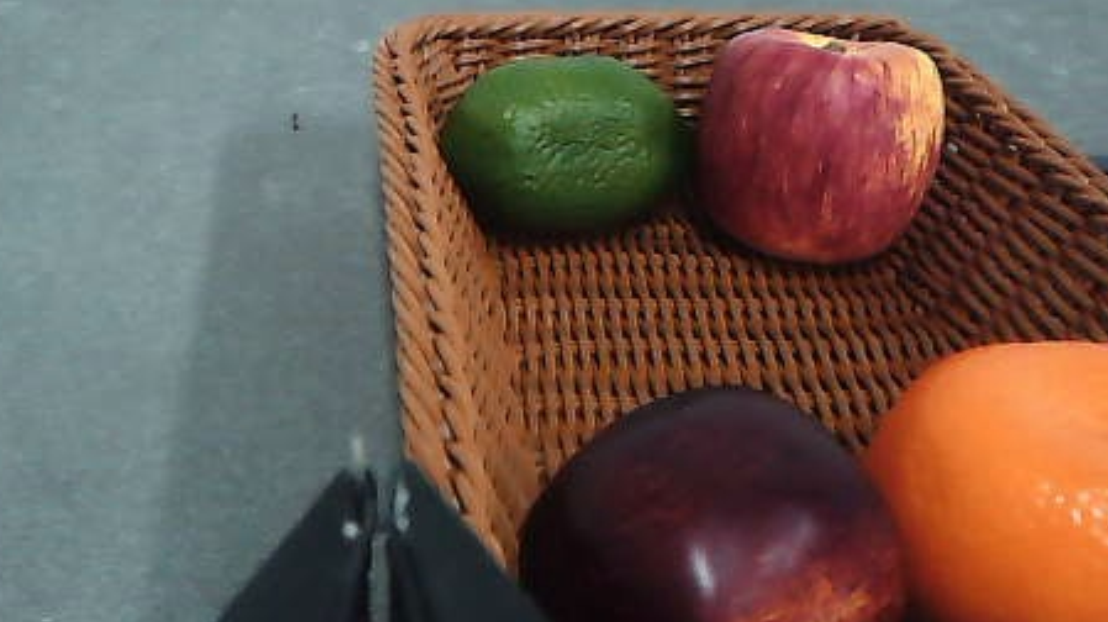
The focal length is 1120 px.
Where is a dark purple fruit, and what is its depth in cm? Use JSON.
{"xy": [716, 546], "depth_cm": 19.2}
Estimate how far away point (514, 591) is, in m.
0.097
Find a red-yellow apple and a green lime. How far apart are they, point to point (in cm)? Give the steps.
Red-yellow apple: pixel (822, 139), depth ≈ 32.6 cm
Green lime: pixel (563, 139), depth ≈ 34.6 cm
Gap in the image plane ≈ 7.2 cm
Depth gap = 34.6 − 32.6 = 2.0 cm
Distance = √(gap in the image plane² + depth gap²) = √(7.2² + 2.0²) = 7.5 cm
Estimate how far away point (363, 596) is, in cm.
10.3
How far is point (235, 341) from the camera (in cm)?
34.5
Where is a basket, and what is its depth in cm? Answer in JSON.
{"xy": [652, 329], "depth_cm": 33.6}
